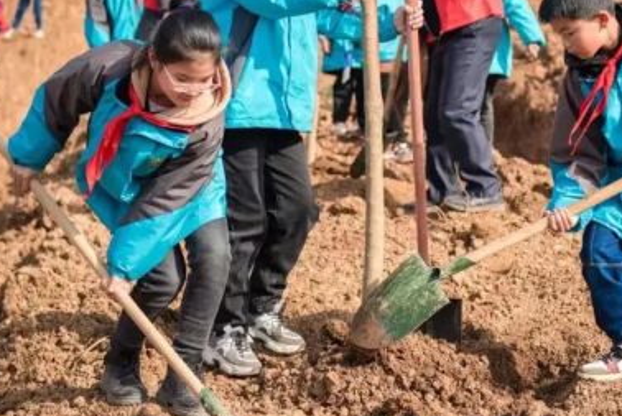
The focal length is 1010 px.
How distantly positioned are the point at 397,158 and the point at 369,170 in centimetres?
346

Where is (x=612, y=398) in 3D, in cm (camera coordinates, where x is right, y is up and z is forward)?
(111, -70, 369)

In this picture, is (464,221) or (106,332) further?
(464,221)

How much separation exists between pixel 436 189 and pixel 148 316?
99.8 inches

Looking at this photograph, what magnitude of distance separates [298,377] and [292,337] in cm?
28

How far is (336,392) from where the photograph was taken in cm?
388

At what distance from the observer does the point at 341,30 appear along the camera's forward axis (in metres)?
4.05

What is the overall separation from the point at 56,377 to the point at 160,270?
1.04 meters

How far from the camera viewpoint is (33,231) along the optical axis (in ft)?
22.2

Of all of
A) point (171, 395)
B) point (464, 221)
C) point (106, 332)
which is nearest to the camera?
point (171, 395)

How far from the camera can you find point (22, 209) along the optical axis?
772 cm

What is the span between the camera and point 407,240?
18.0 feet

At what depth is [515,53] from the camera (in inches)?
504

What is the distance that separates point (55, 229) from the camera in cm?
659

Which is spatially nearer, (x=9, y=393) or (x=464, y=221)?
(x=9, y=393)

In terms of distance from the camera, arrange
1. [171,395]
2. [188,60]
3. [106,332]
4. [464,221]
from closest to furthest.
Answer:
1. [188,60]
2. [171,395]
3. [106,332]
4. [464,221]

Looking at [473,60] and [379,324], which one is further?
[473,60]

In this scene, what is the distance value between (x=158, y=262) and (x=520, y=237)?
4.23 ft

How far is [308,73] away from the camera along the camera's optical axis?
390 centimetres

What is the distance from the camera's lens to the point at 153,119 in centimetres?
329

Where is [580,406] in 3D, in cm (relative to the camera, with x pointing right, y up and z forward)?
(99, -73, 369)

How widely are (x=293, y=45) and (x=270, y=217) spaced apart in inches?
27.5

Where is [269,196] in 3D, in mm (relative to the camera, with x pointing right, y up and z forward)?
(-166, 46, 4035)
